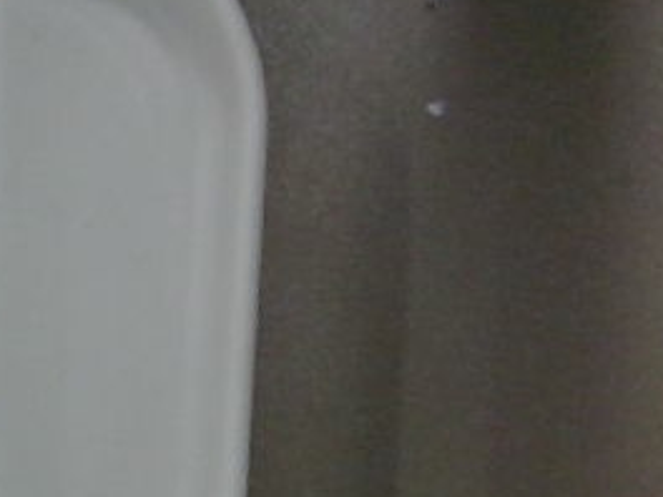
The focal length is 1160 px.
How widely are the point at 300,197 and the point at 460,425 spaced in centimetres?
3.9

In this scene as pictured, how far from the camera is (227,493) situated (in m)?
0.159

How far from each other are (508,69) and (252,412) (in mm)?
60

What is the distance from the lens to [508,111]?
16.8 centimetres

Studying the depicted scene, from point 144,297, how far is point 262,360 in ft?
0.061

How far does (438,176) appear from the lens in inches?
6.56

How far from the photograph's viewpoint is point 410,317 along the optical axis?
0.164m

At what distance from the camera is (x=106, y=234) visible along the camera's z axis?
0.529 ft

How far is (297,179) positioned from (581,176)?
0.129 feet

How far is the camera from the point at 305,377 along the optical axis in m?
0.162

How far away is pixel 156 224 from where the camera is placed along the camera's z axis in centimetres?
16.2

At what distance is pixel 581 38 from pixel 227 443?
0.075 meters

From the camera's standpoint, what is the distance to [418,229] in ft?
0.543

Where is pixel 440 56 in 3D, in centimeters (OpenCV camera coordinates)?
(1.5, -2.7, 16.9)

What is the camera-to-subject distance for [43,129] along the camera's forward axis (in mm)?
162

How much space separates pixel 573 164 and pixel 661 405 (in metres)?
0.035

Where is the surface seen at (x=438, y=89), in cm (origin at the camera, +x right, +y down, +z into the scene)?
(1.5, -2.2, 16.8)

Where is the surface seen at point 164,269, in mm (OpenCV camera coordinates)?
(-23, 3, 161)
